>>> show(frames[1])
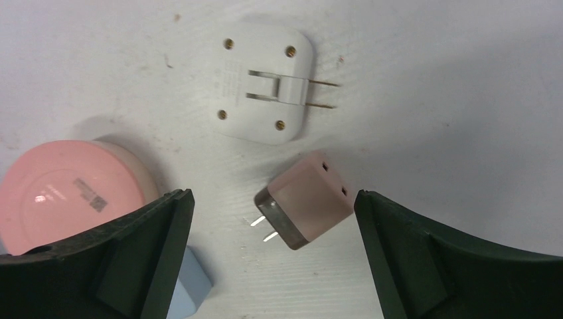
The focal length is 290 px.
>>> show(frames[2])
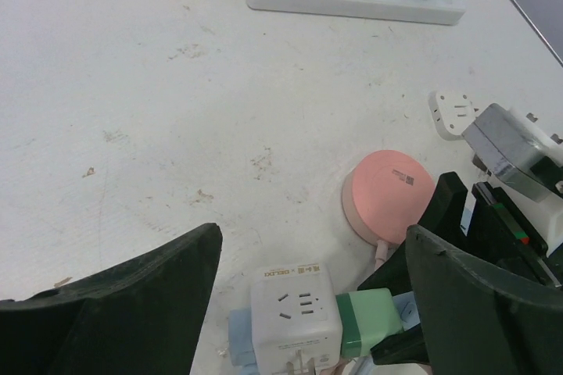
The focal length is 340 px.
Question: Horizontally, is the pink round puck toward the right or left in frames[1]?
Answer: left

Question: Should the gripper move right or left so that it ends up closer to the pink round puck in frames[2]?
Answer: right

